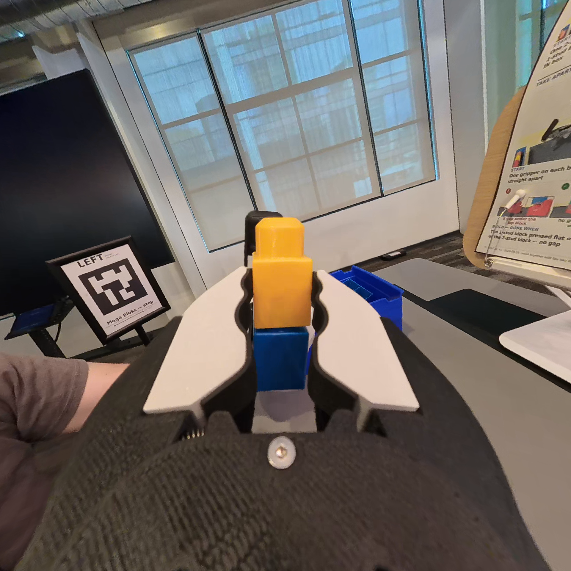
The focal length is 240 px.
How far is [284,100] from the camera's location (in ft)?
8.505

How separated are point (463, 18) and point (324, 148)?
167.0cm

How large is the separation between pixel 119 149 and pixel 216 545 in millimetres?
1611

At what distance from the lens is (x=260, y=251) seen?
12.3cm

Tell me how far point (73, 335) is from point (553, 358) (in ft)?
11.926

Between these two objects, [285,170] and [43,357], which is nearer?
[43,357]

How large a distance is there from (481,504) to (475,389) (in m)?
0.354

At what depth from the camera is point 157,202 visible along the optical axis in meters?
2.362

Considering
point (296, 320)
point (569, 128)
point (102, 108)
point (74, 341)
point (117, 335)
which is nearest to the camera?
point (296, 320)

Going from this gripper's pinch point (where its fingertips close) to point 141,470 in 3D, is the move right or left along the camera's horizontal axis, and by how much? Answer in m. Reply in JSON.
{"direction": "left", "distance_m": 0.027}

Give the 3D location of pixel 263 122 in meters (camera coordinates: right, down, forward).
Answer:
(-0.236, -1.786, 2.627)

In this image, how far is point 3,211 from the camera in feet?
4.067

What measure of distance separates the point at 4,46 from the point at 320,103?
2834mm

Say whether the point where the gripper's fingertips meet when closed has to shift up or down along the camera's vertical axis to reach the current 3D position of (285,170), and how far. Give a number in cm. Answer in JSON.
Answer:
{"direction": "up", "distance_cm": 133.4}

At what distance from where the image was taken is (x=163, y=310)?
0.950 m

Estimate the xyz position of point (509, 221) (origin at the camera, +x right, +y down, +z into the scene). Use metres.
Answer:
(0.292, -0.083, 0.313)

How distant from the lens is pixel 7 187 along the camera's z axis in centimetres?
121.0

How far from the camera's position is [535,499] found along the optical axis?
0.207 metres

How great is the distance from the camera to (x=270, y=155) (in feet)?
8.946

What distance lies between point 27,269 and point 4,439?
5.064ft

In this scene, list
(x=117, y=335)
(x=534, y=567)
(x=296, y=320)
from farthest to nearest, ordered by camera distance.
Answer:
1. (x=117, y=335)
2. (x=296, y=320)
3. (x=534, y=567)

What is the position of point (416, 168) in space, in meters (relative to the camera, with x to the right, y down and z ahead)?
(1.612, -1.444, 2.955)

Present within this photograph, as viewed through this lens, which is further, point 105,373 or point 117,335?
point 117,335

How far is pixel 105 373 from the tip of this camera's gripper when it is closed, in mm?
409

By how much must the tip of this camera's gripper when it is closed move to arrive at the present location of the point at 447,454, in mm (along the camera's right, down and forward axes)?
(38, 44, -92)

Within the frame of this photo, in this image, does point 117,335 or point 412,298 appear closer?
point 412,298

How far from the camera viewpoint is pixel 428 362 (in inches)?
2.95
